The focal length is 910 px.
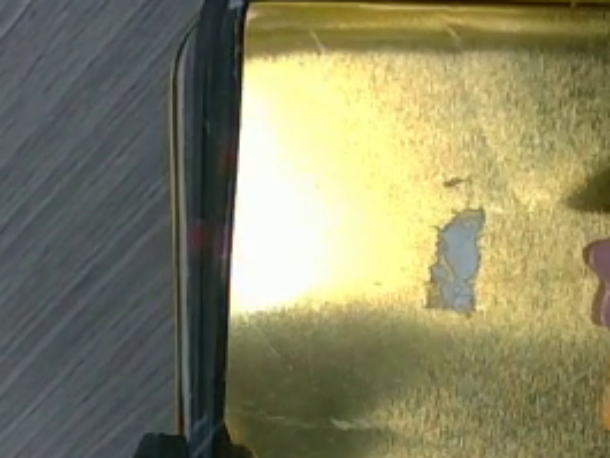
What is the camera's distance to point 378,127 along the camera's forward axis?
168 millimetres

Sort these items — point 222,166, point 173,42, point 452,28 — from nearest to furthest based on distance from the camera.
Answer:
point 222,166 < point 452,28 < point 173,42

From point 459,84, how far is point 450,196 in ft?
0.065

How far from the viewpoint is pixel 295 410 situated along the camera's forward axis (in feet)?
0.558

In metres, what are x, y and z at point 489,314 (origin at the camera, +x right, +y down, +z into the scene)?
(0.034, 0.016, 0.171)

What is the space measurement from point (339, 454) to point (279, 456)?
0.038 ft

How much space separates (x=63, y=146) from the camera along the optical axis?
23.9 cm

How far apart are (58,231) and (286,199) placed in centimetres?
9.6

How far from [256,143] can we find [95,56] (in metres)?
0.086

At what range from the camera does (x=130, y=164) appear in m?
0.235

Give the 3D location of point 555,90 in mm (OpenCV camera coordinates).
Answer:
(44, -24, 169)

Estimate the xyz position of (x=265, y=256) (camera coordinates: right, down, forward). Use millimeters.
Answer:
(-7, 5, 168)

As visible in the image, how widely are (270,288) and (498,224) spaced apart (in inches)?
1.69

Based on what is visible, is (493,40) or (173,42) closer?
(493,40)

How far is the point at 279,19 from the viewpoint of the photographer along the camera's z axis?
0.540 feet

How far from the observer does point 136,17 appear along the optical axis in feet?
0.762

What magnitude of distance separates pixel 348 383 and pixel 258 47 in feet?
0.207

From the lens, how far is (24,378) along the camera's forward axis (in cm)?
24.6

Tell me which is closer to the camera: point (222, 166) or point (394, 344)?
point (222, 166)

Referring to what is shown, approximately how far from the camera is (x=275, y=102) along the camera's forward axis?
0.548ft

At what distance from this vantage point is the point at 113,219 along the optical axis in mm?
237

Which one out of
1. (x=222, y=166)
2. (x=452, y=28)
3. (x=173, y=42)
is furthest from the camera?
(x=173, y=42)
